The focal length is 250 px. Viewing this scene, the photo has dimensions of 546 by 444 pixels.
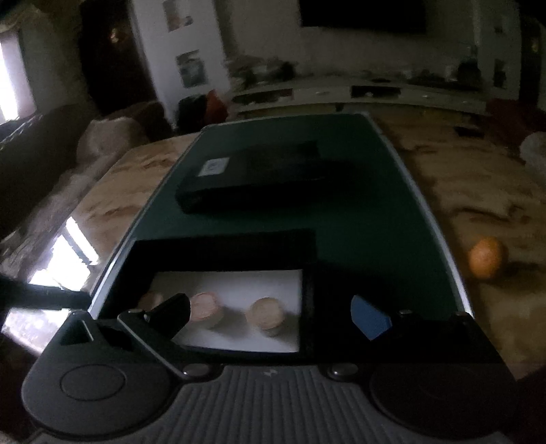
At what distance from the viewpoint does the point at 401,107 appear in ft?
5.390

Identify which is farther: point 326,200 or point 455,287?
point 326,200

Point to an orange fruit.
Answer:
(485, 256)

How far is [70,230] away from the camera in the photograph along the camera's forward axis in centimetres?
54.3

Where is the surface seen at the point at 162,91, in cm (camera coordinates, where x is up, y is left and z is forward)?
(134.6, 101.2, 196.9)

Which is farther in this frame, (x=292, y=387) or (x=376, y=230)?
(x=376, y=230)

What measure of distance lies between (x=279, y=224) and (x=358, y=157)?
26.2 centimetres

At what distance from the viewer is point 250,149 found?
51.4cm

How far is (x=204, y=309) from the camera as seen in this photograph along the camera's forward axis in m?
0.280

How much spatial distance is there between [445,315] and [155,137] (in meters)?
1.678

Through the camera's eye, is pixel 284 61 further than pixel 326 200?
Yes

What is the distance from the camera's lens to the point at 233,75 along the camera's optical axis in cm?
173.2

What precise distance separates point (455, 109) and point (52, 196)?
2852 millimetres

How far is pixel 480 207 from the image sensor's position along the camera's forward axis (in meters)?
0.367

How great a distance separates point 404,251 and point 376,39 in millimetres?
2100

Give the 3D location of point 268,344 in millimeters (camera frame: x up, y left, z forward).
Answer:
(-120, 2, 261)

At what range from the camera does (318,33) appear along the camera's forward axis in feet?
5.070

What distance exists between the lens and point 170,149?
30.82 inches
